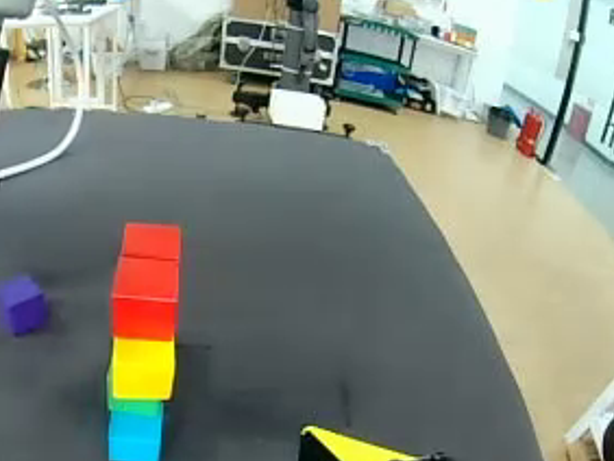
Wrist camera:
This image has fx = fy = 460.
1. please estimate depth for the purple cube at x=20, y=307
~281 millimetres
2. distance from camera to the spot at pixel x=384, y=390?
~342 millimetres
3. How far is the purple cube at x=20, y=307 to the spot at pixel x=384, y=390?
~283 millimetres
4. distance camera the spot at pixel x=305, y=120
~2517 millimetres
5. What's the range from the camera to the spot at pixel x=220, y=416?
~284 millimetres
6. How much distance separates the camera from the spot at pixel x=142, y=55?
~3588 millimetres
